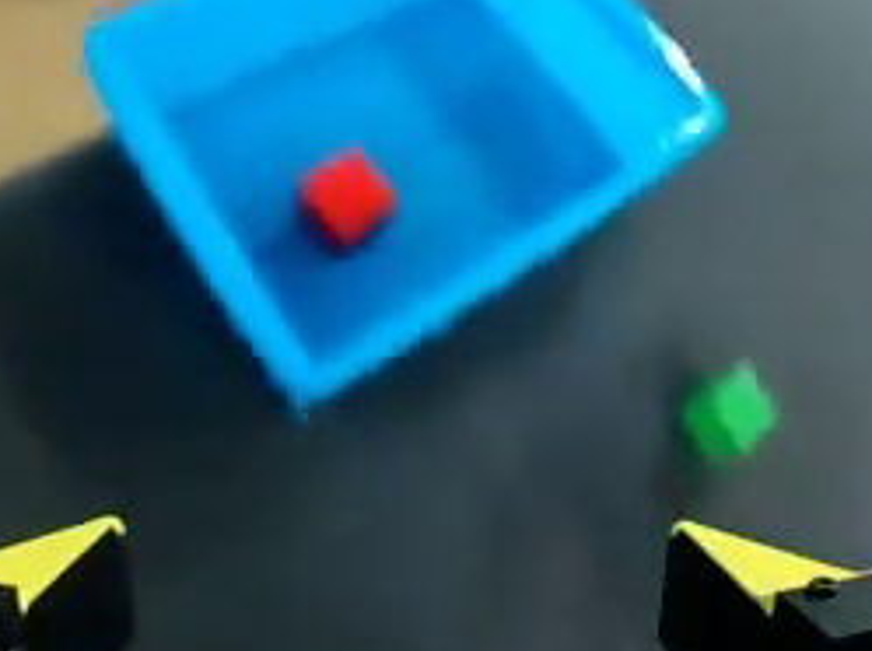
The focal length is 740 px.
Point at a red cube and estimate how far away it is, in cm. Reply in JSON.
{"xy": [344, 194], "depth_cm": 29.9}
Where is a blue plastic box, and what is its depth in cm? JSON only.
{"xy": [446, 36], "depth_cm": 37.8}
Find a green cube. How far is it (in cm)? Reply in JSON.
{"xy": [733, 411], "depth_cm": 30.0}
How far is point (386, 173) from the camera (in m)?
0.341
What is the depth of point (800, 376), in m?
0.347
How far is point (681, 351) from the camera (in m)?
0.338
